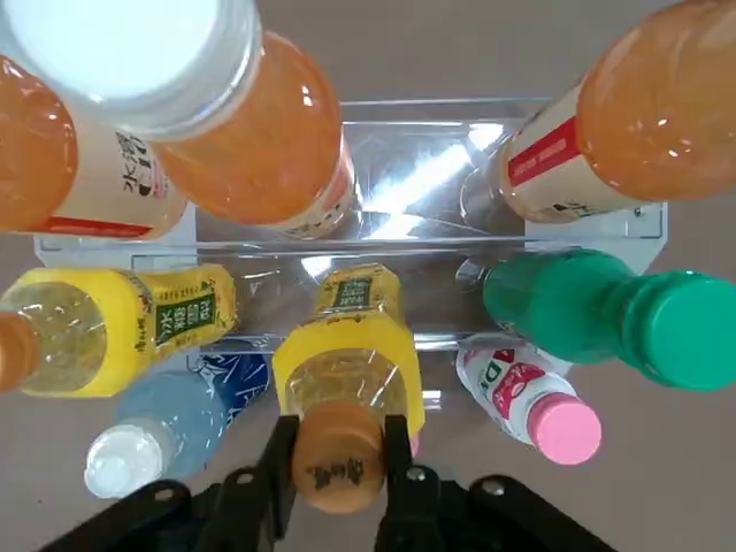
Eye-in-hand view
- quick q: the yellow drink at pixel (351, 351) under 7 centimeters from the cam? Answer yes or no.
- no
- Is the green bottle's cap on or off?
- On, closed
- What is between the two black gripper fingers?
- The orange-brown cap of a yellow-labelled bottle is between the gripper fingers.
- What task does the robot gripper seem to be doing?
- It seems to be picking up or placing a drink bottle on a clear display rack.
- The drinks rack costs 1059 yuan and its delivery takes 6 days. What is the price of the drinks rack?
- 1059 yuan
